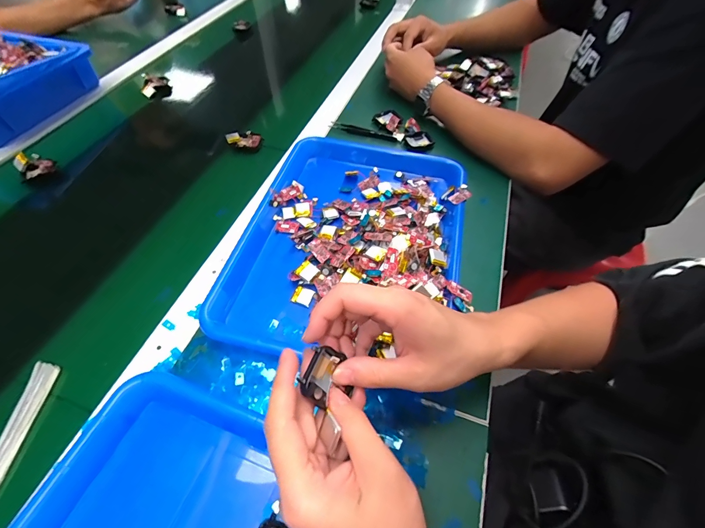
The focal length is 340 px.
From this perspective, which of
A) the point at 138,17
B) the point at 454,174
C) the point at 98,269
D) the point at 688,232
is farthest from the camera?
the point at 688,232

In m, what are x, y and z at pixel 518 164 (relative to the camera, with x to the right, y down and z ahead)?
(0.239, -0.144, 0.483)

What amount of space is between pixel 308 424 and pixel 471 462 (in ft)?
0.545

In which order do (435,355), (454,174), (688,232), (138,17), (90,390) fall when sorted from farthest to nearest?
1. (688,232)
2. (138,17)
3. (454,174)
4. (90,390)
5. (435,355)

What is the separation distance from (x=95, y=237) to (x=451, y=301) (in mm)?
693

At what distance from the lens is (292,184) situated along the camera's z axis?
1.488ft

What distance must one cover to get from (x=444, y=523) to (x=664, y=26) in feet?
1.818

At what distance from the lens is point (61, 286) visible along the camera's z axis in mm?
580

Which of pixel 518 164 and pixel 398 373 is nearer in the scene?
pixel 398 373

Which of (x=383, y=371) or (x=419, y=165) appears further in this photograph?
(x=419, y=165)

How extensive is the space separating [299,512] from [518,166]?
49.1cm

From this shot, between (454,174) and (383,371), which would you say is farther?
(454,174)

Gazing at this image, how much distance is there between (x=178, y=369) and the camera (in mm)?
325

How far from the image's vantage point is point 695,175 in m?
0.543

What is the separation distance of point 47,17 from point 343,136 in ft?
2.499

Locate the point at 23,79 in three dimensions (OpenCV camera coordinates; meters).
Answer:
(-0.511, -0.287, 0.522)

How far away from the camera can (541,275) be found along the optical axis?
2.505ft

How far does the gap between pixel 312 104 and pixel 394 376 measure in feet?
3.682

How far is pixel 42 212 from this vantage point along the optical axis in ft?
1.952

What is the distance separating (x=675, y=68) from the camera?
370 mm

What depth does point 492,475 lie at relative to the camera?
37.8 cm

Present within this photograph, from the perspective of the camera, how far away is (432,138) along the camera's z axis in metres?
0.541

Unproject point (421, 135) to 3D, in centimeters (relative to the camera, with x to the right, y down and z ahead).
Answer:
(11.1, -20.7, 54.2)
